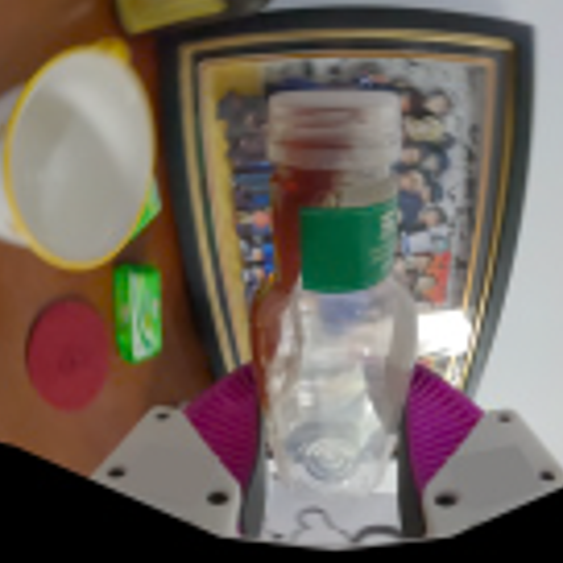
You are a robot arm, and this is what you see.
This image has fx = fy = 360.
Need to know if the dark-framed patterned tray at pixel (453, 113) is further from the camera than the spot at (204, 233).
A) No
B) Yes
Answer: A)
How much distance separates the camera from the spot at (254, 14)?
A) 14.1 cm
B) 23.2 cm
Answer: B)
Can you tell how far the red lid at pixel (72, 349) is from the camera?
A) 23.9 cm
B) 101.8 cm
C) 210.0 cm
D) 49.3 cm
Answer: A)
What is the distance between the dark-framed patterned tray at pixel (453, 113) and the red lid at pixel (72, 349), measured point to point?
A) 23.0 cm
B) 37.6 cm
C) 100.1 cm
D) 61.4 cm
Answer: B)
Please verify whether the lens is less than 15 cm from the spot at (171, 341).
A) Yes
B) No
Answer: B)
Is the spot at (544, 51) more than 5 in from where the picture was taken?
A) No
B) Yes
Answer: B)
